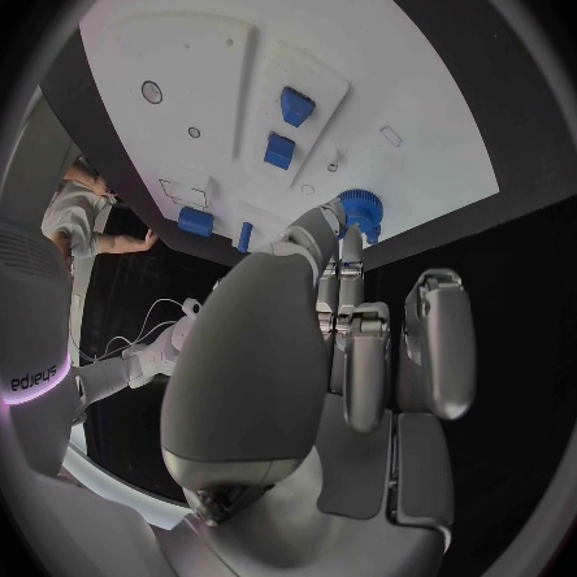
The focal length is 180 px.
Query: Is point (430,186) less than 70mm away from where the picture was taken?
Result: Nope.
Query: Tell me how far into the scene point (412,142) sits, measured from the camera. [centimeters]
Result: 9.8cm or so.
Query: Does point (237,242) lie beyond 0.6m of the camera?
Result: Nope.
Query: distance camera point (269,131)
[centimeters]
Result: 12.1cm from the camera.
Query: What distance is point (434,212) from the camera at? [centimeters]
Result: Somewhere near 15.1cm.
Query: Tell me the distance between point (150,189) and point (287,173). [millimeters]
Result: Around 249mm.
